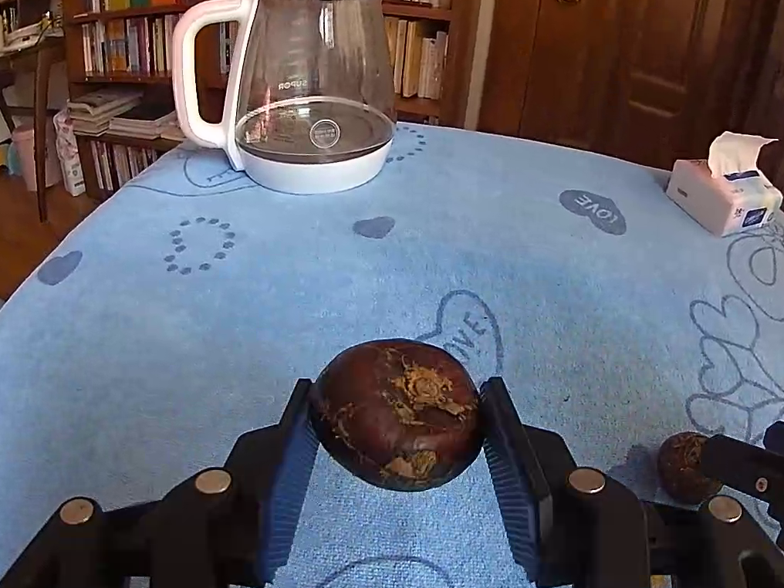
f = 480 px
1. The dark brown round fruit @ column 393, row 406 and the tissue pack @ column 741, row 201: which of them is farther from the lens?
The tissue pack.
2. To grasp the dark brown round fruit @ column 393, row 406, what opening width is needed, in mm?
39 millimeters.
